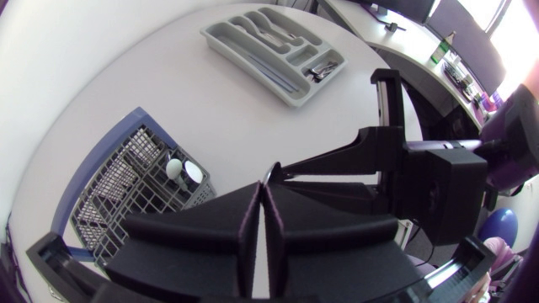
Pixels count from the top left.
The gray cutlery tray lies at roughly 0.514 metres from the camera.
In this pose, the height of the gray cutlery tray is 0.057 metres.
